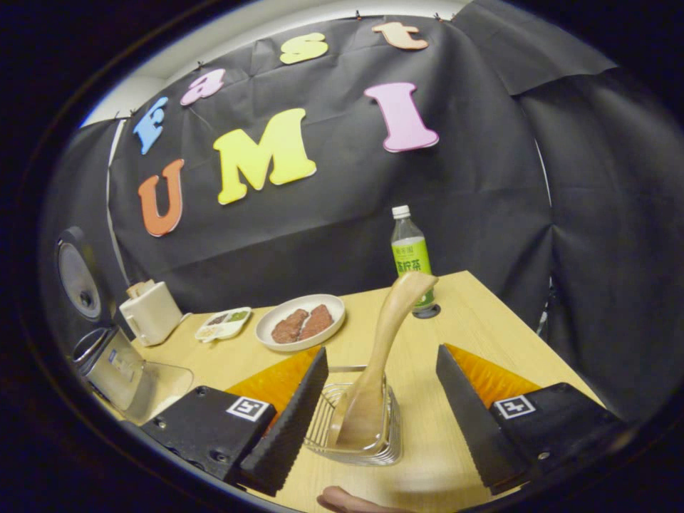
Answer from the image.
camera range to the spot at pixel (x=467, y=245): 62.9 centimeters
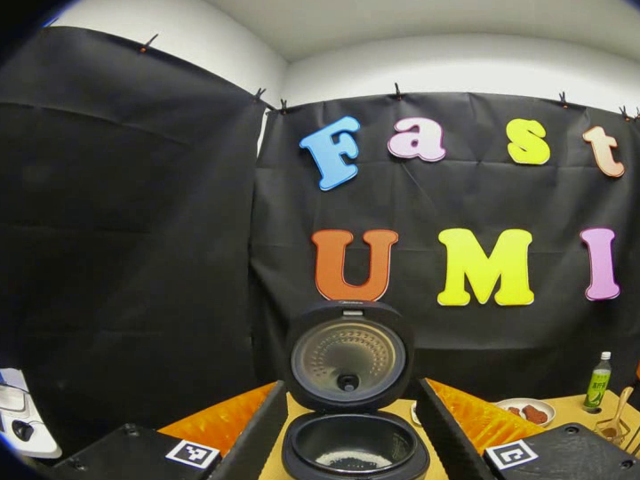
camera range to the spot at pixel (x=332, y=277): 94.6 centimeters
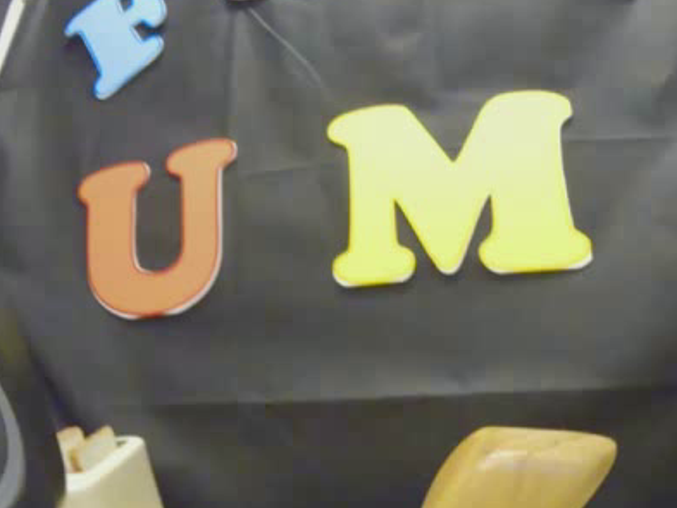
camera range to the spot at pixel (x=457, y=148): 79.3 centimeters
